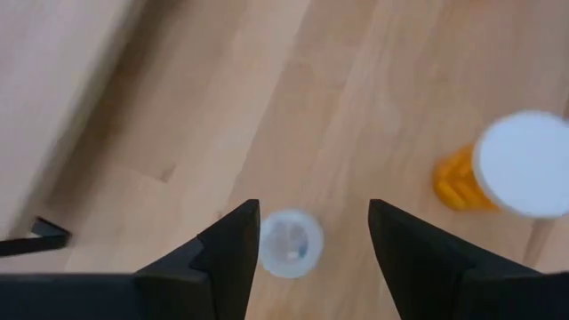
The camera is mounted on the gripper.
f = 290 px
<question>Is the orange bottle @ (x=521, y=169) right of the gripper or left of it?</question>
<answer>Right.</answer>
